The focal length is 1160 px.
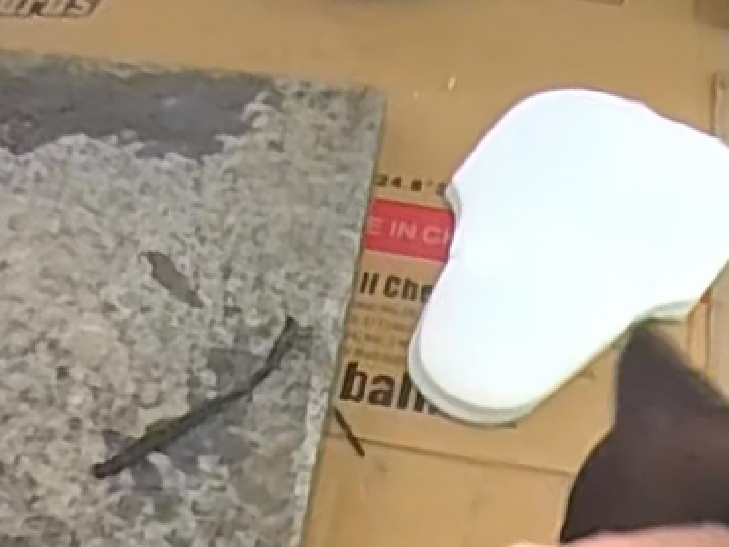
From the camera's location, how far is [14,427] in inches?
16.60

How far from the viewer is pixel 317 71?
555 millimetres

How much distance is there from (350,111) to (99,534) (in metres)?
0.22

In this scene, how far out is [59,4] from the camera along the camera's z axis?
1.962 feet

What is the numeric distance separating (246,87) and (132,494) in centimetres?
20.1

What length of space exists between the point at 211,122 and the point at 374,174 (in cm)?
7.6

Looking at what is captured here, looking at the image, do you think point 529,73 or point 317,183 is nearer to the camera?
point 317,183

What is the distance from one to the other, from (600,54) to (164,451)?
0.30 meters

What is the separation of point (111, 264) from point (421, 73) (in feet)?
0.61

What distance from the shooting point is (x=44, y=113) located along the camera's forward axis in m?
0.52

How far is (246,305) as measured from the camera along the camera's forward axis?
45.2 centimetres

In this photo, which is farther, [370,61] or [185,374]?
[370,61]

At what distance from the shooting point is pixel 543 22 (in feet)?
1.93

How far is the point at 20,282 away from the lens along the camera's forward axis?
46.1 centimetres

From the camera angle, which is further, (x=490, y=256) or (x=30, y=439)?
(x=490, y=256)

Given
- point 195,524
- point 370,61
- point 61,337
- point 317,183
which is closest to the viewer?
point 195,524

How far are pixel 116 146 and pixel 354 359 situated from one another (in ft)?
0.47

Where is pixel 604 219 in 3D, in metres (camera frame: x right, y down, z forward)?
(0.101, -0.023, 0.492)

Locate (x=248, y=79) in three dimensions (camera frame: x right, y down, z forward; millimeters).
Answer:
(-53, -88, 528)

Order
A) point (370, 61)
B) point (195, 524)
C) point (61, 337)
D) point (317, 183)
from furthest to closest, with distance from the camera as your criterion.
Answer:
1. point (370, 61)
2. point (317, 183)
3. point (61, 337)
4. point (195, 524)

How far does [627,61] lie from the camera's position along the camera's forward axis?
1.866 feet

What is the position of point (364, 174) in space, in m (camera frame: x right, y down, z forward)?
(0.000, -0.042, 0.496)

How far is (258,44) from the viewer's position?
566 mm
